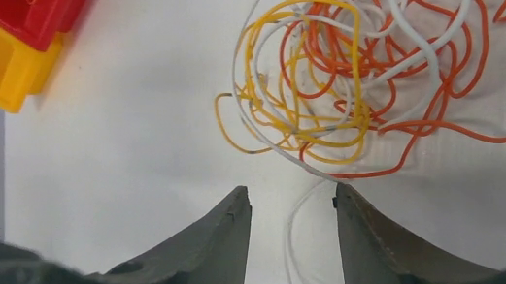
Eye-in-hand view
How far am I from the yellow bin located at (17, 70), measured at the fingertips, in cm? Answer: 41.3 centimeters.
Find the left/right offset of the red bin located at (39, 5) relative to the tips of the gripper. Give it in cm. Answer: Left by 24.0 centimeters.
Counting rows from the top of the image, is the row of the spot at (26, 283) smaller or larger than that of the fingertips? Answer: Larger.
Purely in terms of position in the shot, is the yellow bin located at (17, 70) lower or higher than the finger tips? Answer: Higher.
